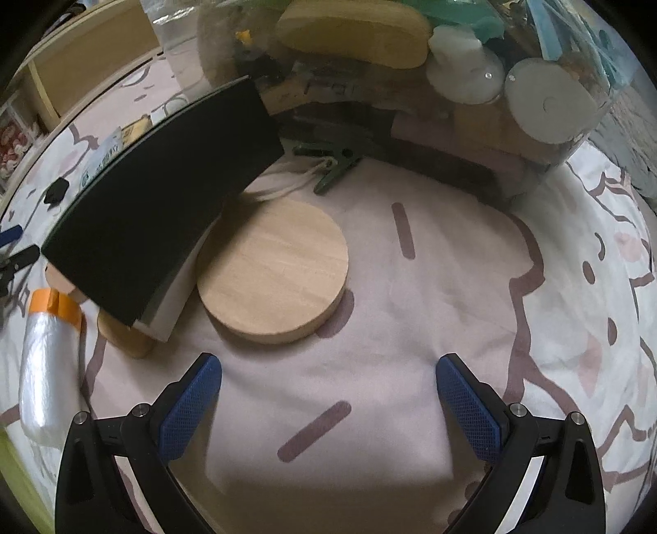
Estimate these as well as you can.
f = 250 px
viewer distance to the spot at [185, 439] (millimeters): 65
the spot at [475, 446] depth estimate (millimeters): 62
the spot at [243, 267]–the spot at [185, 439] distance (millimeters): 71
